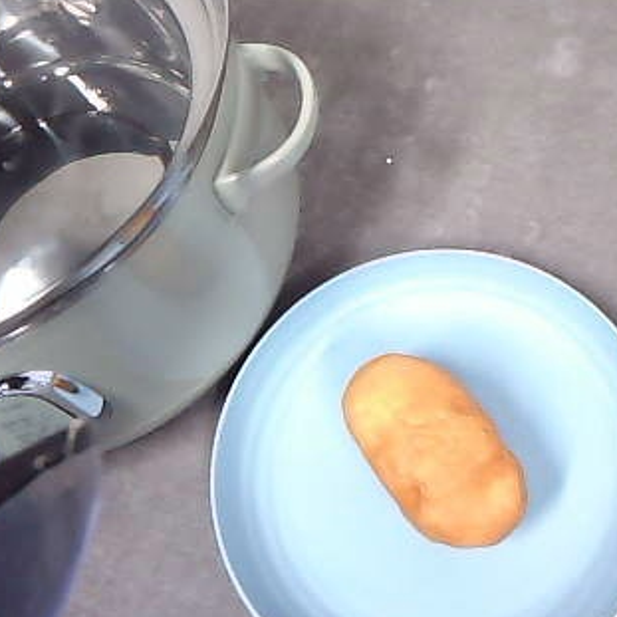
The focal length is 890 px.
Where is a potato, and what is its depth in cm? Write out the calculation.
Position in the image: (433, 445)
Opposite edges: (373, 361), (499, 539)
Span in pixels = √((499 - 373)² + (539 - 361)²) = 218 px
Actual span ≈ 8.8 cm
Depth = focal length × actual span / span in pixels = 890 × 8.8 / 218 = 35.9 cm
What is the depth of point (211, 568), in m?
0.407
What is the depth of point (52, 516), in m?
0.095
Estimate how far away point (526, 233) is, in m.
0.459
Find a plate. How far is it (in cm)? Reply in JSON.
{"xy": [368, 602], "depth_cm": 38.6}
